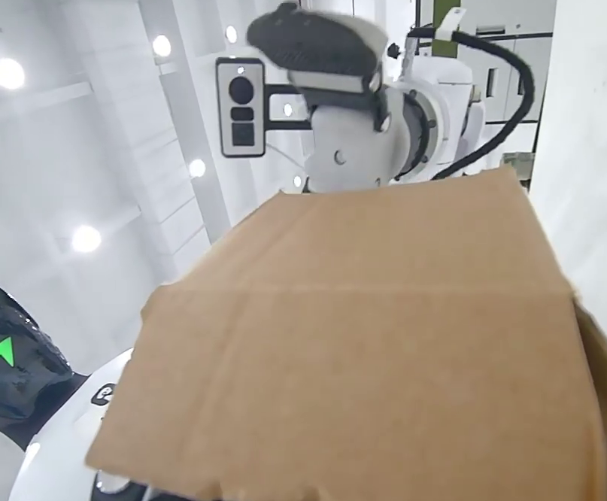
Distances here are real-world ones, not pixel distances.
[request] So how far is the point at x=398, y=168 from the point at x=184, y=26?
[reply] About 5.5 meters
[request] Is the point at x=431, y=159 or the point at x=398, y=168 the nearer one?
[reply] The point at x=398, y=168
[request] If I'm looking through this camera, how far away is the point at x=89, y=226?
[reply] About 4.4 meters
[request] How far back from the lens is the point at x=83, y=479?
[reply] About 0.3 meters
